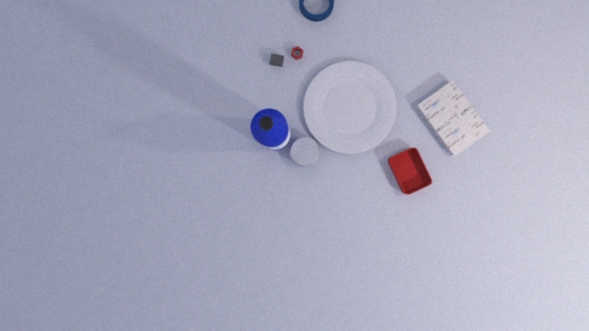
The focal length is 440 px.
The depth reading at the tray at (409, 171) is 4.1 ft.
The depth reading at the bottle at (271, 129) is 3.2 ft.
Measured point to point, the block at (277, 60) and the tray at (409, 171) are 1.6 ft apart.
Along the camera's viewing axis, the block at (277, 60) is 4.1 ft out.
